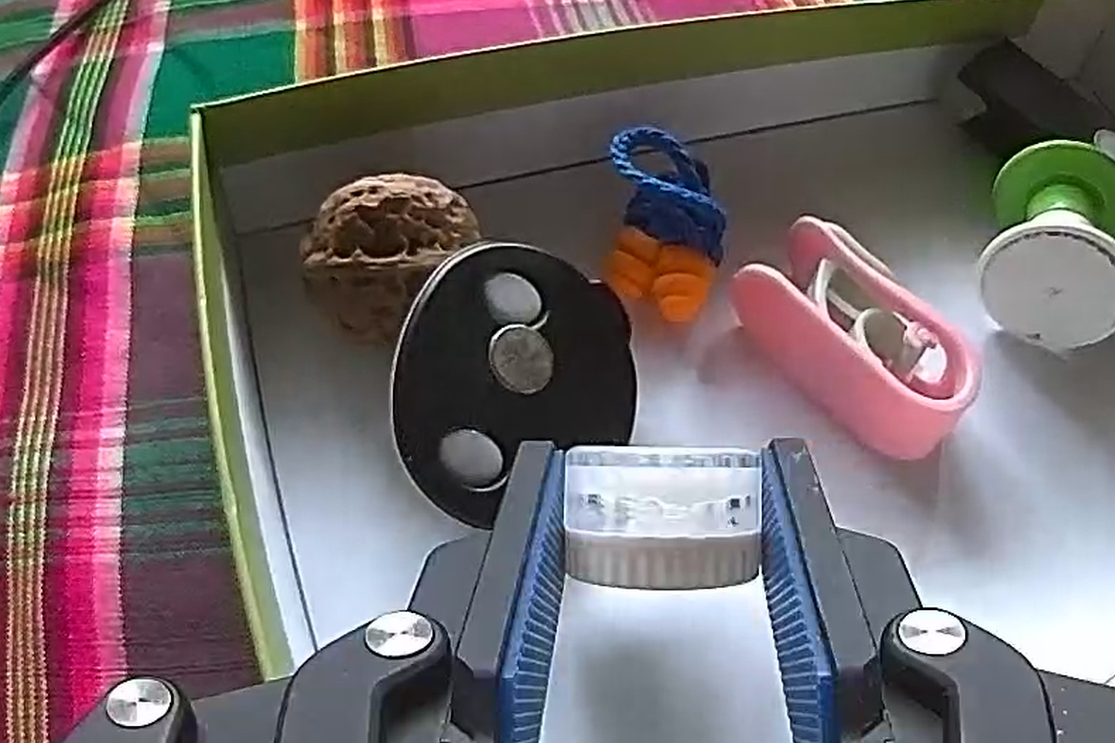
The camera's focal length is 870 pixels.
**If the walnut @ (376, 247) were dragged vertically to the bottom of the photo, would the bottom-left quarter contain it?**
Yes.

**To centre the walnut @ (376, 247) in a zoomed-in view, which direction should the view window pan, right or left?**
Left.

